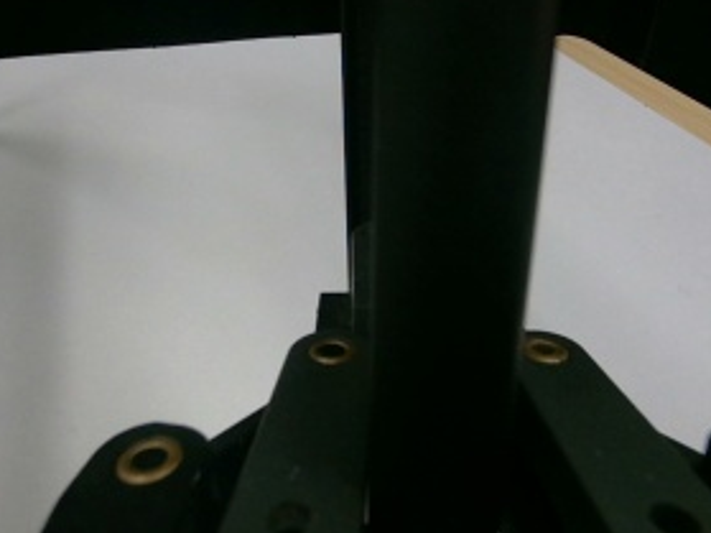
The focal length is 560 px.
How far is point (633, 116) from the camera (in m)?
0.437
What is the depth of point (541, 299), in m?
0.275
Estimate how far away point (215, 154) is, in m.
0.356
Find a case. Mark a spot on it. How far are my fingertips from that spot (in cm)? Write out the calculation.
Where the fingertips would meet: pixel (404, 263), depth ~ 11.2 cm
Case: pixel (444, 116), depth ~ 4.7 cm
Forward = object depth - fingertip depth = 4.7 - 11.2 = -6.5 cm
Right of the fingertips ~ -0.2 cm
Down from the fingertips ~ -1.6 cm
Distance = sqrt(forward**2 + right**2 + down**2) = sqrt((-6.5)**2 + (-0.2)**2 + (-1.6)**2) = 6.7 cm
